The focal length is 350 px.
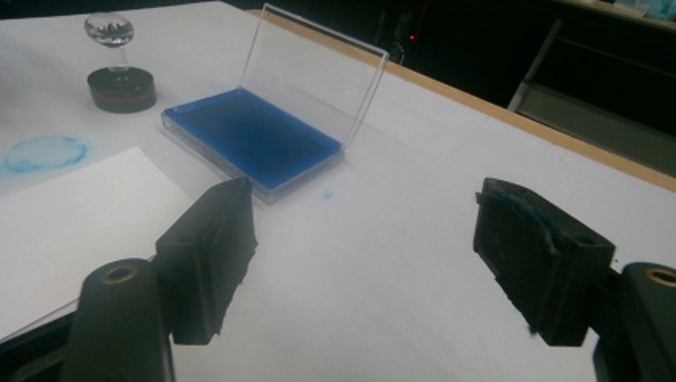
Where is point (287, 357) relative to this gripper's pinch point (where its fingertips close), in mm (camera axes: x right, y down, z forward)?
(-33, 75, 56)

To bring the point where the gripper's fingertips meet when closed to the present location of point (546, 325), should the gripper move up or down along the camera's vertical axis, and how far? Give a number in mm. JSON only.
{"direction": "down", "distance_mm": 21}

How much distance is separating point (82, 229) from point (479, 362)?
0.784ft

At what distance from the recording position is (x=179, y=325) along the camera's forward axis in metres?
0.070

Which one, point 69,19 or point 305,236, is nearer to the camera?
point 305,236

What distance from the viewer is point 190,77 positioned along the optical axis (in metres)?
0.382

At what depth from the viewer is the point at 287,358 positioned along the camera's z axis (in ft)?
0.553

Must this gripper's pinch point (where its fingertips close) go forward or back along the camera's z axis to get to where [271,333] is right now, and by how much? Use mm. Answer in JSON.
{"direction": "forward", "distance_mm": 64}

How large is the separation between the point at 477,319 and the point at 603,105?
1.611 meters

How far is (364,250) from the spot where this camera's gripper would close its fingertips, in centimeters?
12.2

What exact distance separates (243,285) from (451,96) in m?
0.421

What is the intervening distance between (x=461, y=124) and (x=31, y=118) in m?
0.409

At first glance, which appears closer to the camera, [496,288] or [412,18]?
[496,288]

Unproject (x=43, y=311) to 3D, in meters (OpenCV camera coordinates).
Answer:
(-0.142, 0.059, 0.167)

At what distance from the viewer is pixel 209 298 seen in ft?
0.233

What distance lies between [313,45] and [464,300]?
0.238 m

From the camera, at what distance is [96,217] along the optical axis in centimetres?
21.5

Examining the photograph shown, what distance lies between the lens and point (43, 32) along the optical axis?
15.94 inches

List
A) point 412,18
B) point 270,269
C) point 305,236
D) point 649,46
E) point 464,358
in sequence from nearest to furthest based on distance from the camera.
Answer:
point 464,358 → point 270,269 → point 305,236 → point 649,46 → point 412,18

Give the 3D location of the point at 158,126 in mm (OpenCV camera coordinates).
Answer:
(-156, -56, 300)

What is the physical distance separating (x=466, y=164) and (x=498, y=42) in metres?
1.469

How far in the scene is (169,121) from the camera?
0.289 meters

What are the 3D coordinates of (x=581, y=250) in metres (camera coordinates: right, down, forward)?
(0.045, 0.011, 0.064)

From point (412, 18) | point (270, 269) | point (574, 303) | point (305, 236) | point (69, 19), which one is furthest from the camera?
point (412, 18)

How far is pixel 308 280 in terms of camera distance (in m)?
0.205

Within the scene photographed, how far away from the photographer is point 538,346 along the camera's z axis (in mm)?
195
